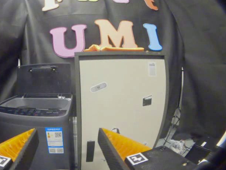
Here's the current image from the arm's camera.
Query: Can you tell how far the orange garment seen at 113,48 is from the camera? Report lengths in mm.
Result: 397 mm
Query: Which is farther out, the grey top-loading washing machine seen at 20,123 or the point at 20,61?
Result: the point at 20,61
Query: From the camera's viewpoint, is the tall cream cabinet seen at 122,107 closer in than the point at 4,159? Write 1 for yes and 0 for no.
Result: 0
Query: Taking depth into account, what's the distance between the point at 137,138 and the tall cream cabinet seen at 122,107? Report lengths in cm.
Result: 18.7 cm
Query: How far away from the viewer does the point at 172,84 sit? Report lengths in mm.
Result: 1074 mm
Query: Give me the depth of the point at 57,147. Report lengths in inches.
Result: 15.4 in
